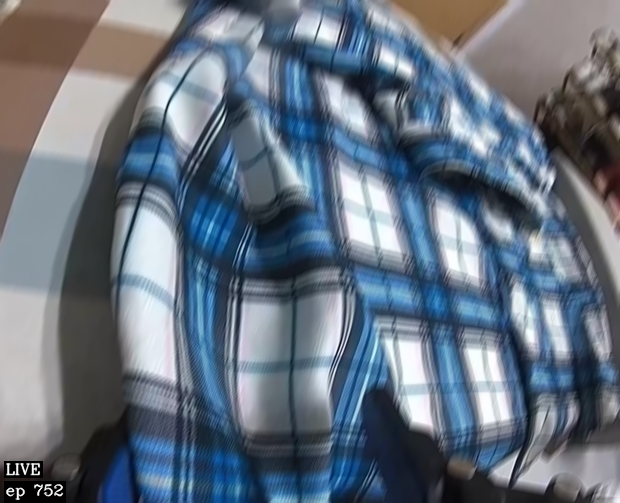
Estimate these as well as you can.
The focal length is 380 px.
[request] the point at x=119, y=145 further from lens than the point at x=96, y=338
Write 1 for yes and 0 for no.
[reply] 1
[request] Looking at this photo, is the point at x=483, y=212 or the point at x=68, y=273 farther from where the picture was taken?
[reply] point at x=483, y=212
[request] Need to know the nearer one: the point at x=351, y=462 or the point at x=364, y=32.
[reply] point at x=351, y=462
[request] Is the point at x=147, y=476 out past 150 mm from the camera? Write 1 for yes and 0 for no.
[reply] 0
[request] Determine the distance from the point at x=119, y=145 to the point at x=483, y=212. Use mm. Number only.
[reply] 273
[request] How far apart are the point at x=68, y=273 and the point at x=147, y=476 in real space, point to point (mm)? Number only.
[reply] 83
